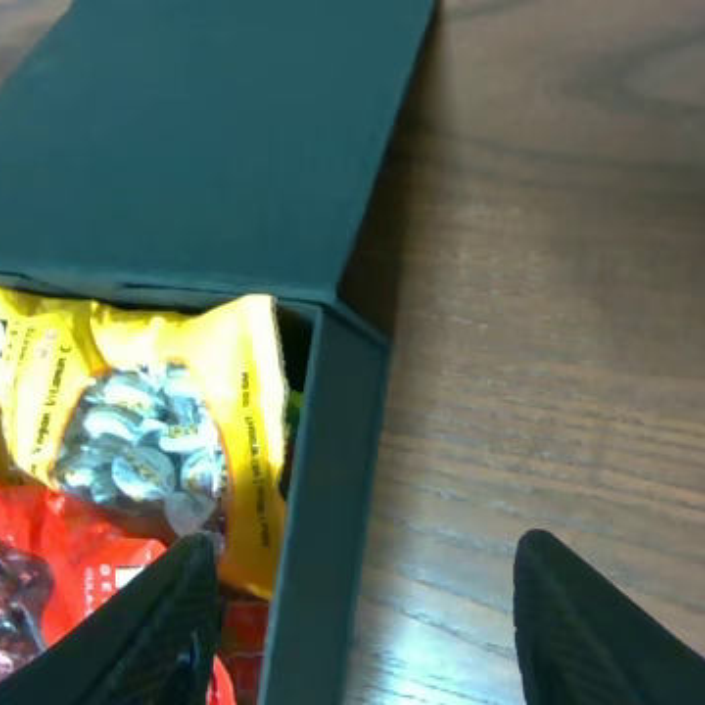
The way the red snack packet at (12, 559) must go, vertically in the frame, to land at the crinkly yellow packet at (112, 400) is up.
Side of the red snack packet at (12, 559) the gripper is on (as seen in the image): right
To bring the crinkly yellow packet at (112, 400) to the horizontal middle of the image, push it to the right.
